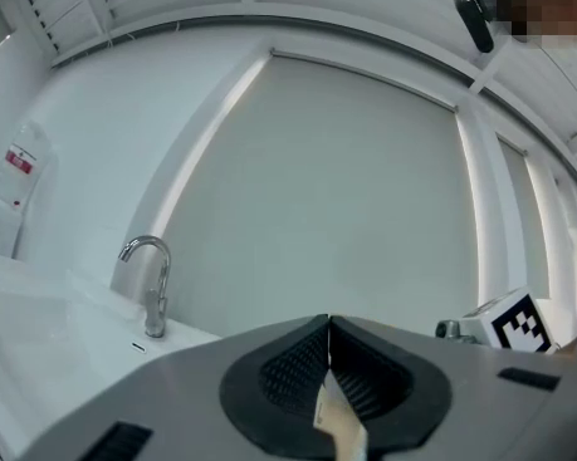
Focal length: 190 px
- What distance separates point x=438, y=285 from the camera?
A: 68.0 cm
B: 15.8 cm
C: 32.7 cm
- A
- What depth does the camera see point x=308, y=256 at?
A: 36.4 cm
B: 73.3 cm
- B
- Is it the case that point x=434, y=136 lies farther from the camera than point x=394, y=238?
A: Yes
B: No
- A
